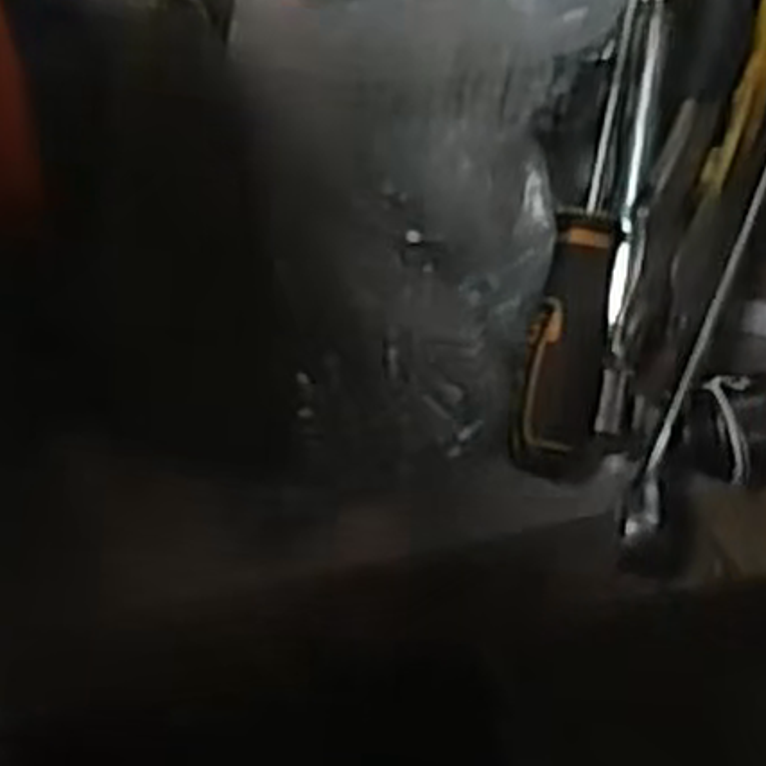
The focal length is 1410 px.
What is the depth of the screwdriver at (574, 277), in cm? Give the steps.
Opposite edges: (618, 27), (553, 480)
Physical span parallel to the image plane ≈ 18.9 cm
Apparent span = √((618 - 553)² + (480 - 27)²) = 458 px
Distance = focal length · physical span / apparent span = 1410 · 18.9 / 458 = 58.2 cm
